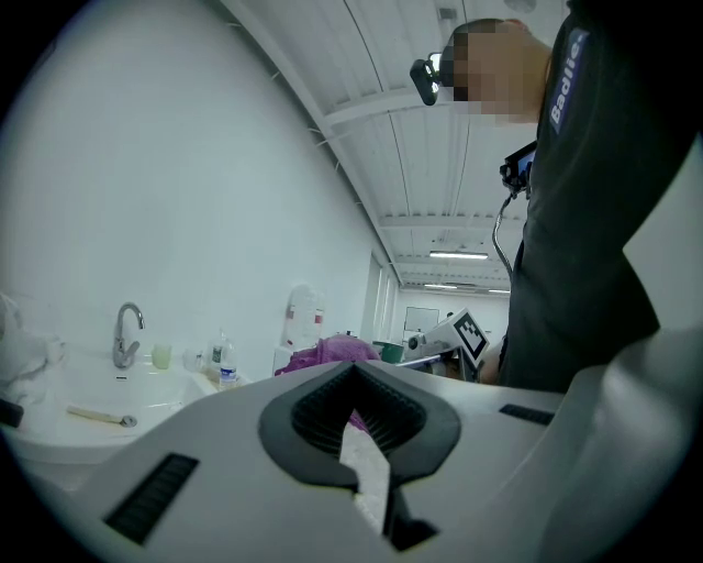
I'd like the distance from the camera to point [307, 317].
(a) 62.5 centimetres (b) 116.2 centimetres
b

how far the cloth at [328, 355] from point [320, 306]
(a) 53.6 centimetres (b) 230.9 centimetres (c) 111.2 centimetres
c

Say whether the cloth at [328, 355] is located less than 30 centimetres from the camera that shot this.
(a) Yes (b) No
a

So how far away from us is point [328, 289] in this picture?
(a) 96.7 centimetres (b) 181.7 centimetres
b

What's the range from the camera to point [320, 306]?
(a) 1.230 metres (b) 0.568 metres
a

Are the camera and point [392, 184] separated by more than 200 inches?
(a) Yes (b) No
b

